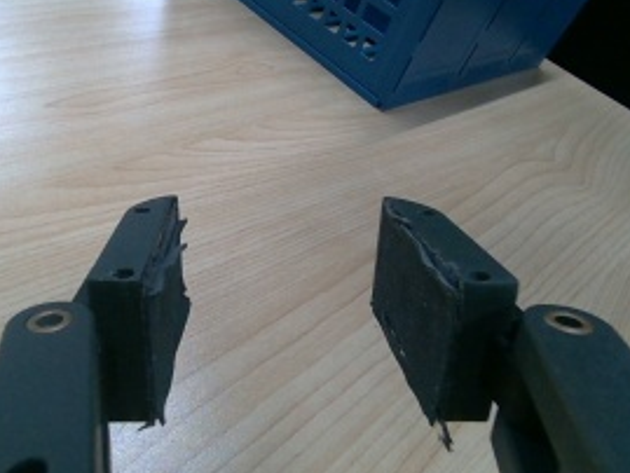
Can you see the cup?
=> No
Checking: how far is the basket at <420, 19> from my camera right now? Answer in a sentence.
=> Looking through the camera, the basket at <420, 19> is about 12.4 inches away.
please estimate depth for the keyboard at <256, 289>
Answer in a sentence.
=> I can't tell, because I don't see any keyboard.
